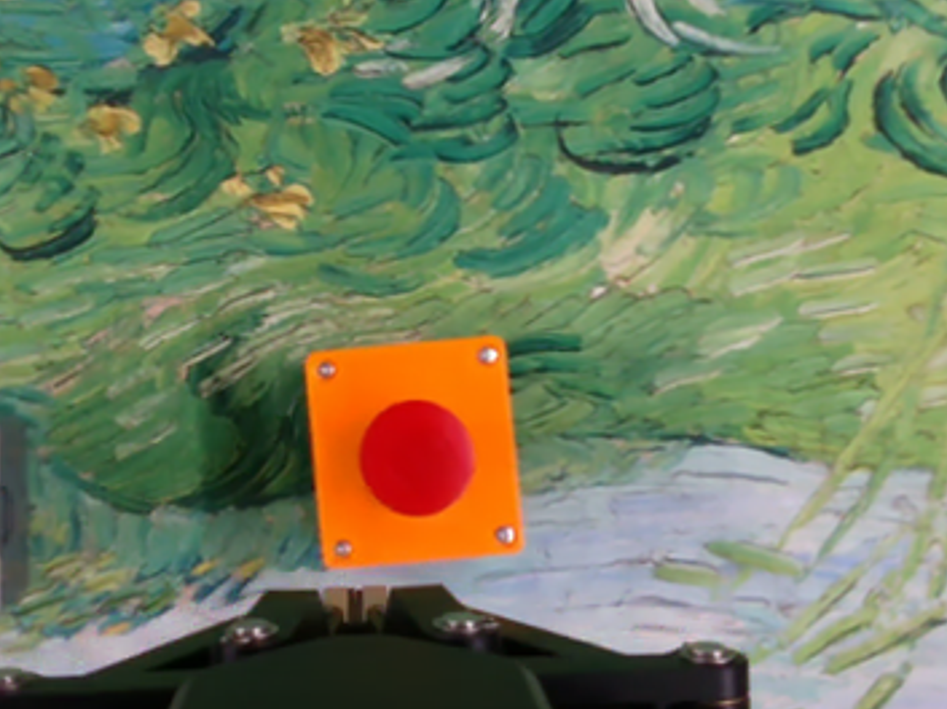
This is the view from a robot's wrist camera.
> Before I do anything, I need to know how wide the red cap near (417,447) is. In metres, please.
roughly 0.038 metres
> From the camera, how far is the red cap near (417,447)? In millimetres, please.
roughly 412 millimetres
